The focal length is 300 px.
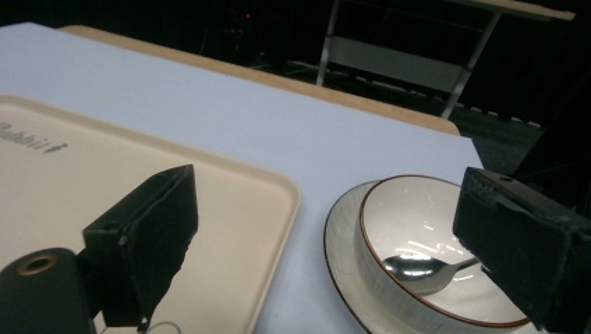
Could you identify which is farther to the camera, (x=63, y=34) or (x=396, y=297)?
(x=63, y=34)

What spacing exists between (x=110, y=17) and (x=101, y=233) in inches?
66.00

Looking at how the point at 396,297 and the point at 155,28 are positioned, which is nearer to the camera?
the point at 396,297

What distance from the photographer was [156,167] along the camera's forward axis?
11.89 inches

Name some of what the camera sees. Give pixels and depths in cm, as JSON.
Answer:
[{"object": "bowl", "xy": [410, 215], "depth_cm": 24.0}]

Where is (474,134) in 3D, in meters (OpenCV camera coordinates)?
(1.096, -0.197, 1.838)

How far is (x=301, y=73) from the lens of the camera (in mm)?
2075

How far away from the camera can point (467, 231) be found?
0.277 feet

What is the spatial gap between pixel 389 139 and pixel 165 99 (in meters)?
0.31

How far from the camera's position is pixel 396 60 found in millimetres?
1678

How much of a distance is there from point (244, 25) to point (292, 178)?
1.89m

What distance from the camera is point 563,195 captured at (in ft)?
3.83

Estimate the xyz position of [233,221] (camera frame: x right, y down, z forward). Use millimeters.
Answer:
(-53, 48, 263)

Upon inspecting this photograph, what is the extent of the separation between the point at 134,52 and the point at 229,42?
4.761 ft

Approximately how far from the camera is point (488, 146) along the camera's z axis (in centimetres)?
174.1

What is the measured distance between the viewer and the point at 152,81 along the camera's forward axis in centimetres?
44.7

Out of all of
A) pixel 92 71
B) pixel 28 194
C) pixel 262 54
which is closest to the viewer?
pixel 28 194

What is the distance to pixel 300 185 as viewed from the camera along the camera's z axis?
31.6 centimetres
